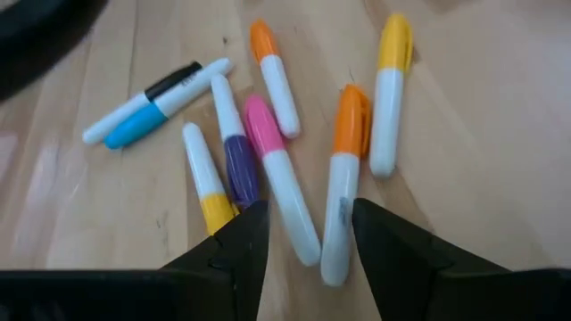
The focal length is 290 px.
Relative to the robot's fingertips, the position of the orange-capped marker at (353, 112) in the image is higher.
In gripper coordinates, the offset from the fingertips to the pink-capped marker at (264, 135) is 2.1 centimeters left, 2.1 centimeters up and 3.6 centimeters forward.
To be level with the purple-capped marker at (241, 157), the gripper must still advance 3.2 centimeters.
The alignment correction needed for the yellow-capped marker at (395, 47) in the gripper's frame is 4.2 centimeters right and 6.0 centimeters up.
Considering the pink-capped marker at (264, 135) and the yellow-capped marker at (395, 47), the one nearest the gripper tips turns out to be the pink-capped marker.
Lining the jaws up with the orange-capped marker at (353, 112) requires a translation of 1.9 centimeters right and 3.2 centimeters up.
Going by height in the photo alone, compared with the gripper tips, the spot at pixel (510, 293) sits lower.
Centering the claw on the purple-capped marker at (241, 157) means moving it 3.2 centimeters left and 1.2 centimeters up.
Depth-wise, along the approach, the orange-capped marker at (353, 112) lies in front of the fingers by 3.3 centimeters.
